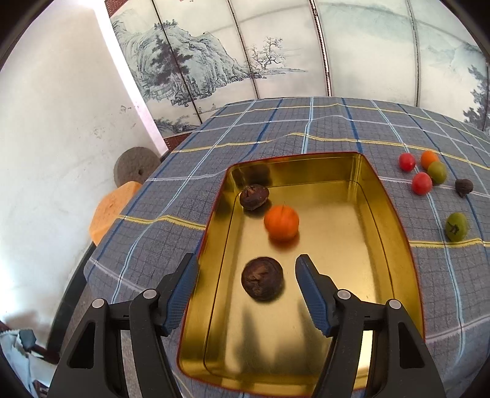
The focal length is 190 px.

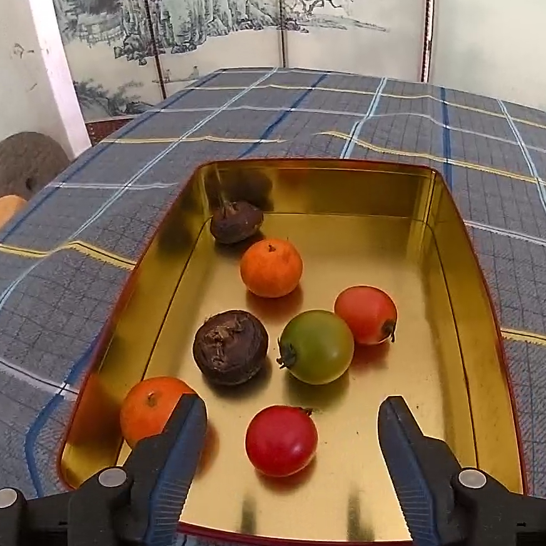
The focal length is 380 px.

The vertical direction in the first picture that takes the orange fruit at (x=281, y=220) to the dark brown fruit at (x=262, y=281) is down.
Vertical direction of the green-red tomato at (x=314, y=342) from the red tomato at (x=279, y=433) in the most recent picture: up
